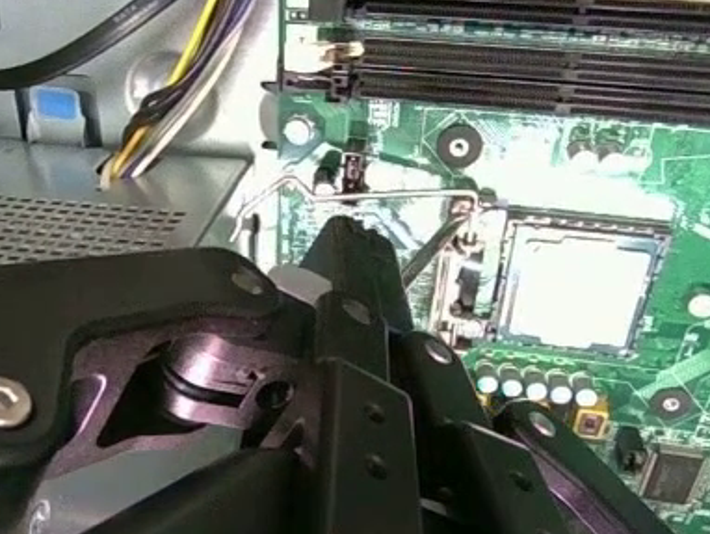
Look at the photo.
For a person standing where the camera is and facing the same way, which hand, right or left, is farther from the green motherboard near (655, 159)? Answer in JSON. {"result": "left"}
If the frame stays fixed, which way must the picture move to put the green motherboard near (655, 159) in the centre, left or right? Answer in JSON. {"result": "left"}
